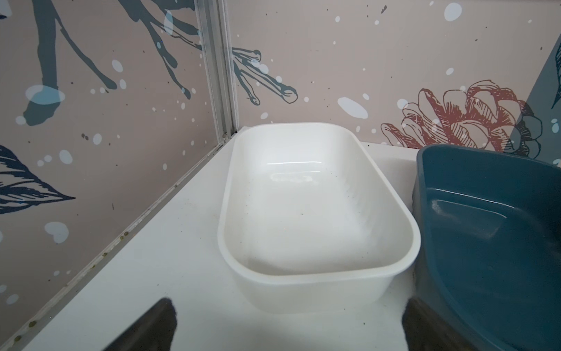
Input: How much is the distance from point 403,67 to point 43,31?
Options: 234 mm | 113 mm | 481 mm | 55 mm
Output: 481 mm
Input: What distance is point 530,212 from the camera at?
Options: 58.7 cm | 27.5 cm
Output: 27.5 cm
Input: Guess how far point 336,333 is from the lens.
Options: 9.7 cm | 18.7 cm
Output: 18.7 cm
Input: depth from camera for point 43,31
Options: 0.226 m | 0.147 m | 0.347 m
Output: 0.226 m
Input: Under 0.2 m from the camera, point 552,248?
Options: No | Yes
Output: No
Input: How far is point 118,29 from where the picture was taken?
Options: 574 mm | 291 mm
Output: 291 mm
